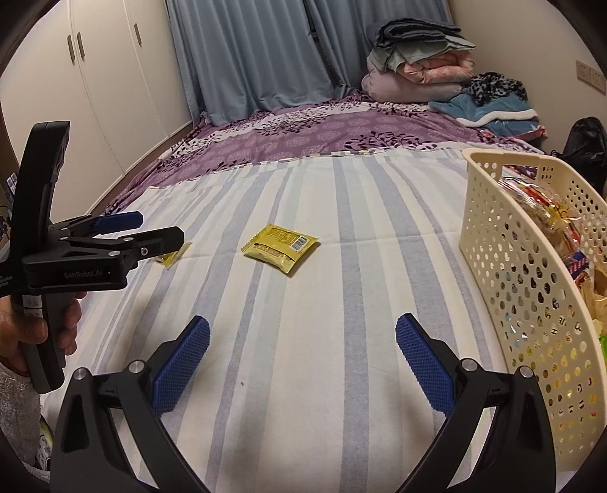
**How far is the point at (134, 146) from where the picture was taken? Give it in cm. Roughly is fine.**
85 cm

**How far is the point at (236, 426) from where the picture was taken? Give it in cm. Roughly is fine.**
13 cm

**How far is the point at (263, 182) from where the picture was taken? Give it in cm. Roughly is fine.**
44 cm

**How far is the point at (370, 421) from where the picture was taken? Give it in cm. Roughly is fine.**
12 cm

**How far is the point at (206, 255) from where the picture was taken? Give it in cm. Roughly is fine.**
30 cm

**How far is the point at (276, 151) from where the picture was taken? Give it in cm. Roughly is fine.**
75 cm

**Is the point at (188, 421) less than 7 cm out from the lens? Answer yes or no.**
no

